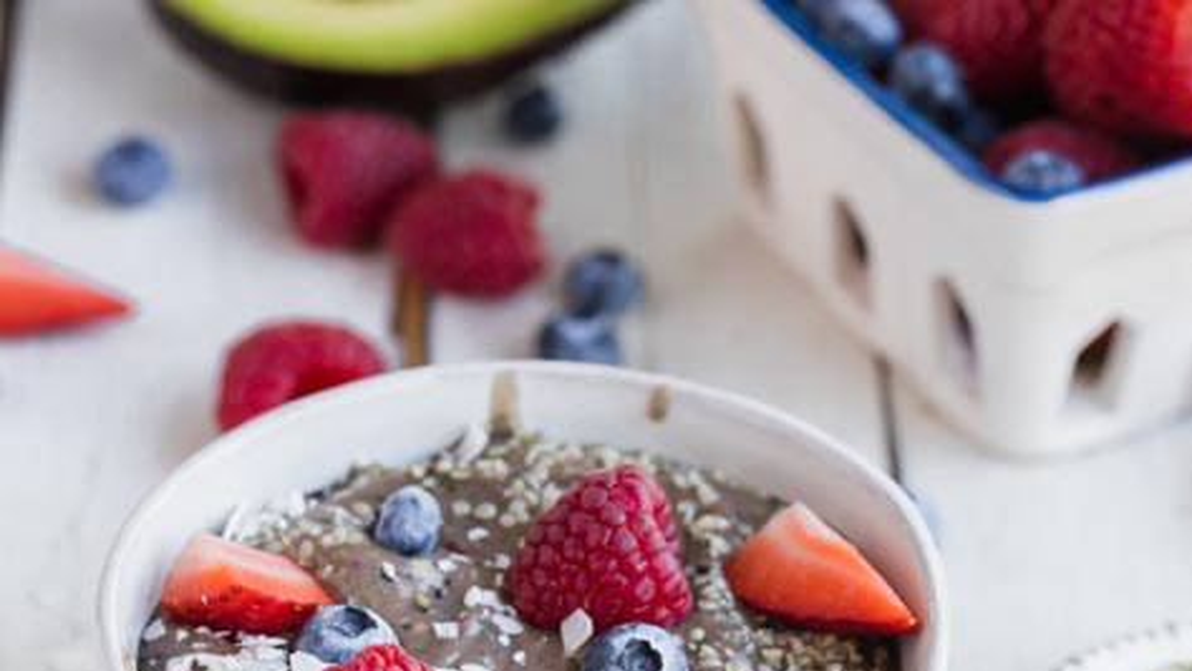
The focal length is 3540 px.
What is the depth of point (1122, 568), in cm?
53.6
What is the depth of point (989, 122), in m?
0.559
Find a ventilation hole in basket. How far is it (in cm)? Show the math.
Pixel: (956, 336)
Edges: (941, 281), (971, 394)
Apparent span = √((971 - 941)² + (394 - 281)²) = 117 px
Actual span ≈ 1.9 cm
Distance = focal length × actual span / apparent span = 3540 × 1.9 / 117 = 57.5 cm
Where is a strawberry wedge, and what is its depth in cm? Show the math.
Pixel: (815, 578)
Edges: (742, 546), (918, 624)
Apparent span = √((918 - 742)² + (624 - 546)²) = 193 px
Actual span ≈ 2.5 cm
Distance = focal length × actual span / apparent span = 3540 × 2.5 / 193 = 45.9 cm
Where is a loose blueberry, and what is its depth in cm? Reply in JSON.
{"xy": [633, 667], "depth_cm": 44.1}
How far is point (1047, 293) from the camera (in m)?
0.532
